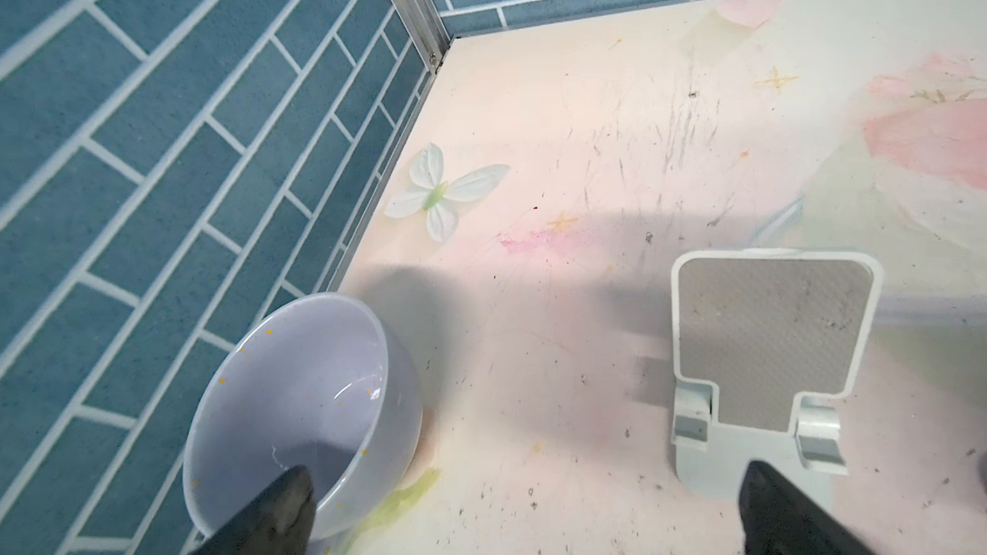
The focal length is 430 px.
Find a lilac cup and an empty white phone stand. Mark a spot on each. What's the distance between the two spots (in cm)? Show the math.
Lilac cup: pixel (297, 399), depth ≈ 28.2 cm
Empty white phone stand: pixel (773, 345), depth ≈ 16.9 cm
Offset across the image ≈ 25.3 cm
Depth offset = 28.2 - 16.9 = 11.3 cm
Straight-line distance = √(offset across the image² + depth offset²) = √(25.3² + 11.3²) = 27.7 cm
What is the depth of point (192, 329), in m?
0.316
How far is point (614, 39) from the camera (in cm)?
42.8
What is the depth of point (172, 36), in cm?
29.8
